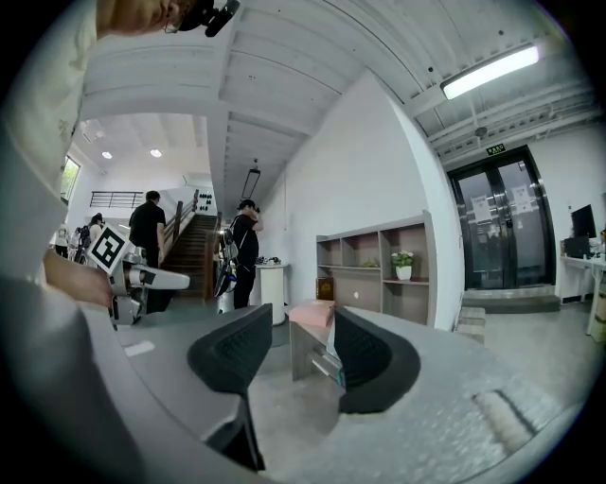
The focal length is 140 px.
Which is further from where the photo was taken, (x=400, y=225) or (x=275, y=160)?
(x=275, y=160)

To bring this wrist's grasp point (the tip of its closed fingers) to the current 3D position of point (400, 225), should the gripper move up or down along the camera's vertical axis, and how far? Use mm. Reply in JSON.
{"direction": "up", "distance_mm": 111}

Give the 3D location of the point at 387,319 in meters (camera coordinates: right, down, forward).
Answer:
(0.048, 0.046, 0.067)

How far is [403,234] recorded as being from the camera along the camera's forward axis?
719 mm

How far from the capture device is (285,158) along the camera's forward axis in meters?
2.35

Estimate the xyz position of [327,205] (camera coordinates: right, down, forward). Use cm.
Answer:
(23.7, -31.1, 137.9)

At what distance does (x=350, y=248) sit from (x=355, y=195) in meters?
0.42

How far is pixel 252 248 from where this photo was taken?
176.8 centimetres

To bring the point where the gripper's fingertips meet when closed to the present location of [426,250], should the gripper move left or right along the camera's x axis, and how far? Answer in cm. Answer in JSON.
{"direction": "right", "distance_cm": 64.4}

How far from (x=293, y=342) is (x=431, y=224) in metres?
1.23

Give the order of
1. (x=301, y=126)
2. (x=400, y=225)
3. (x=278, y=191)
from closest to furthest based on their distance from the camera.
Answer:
(x=400, y=225)
(x=301, y=126)
(x=278, y=191)

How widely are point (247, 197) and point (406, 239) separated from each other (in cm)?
321.9

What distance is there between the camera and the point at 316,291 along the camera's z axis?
116.4cm

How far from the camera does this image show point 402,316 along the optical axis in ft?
2.19

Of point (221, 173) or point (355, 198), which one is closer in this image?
point (355, 198)

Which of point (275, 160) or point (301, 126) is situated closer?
point (301, 126)

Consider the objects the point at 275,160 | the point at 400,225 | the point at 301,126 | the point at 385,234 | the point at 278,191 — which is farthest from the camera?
the point at 278,191

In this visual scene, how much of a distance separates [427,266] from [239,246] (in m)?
1.81

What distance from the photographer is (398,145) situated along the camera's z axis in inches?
28.70

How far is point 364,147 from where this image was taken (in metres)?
0.98

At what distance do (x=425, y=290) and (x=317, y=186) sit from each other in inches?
53.73

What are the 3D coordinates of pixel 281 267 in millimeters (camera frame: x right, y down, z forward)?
(-270, 391, 1762)

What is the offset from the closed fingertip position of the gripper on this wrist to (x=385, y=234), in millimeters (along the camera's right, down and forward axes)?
(487, -65, 655)

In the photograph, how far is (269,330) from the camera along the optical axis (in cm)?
9.7

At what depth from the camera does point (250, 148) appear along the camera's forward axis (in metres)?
2.04

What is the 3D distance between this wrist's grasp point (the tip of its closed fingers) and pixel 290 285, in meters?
2.06

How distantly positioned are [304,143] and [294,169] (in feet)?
1.40
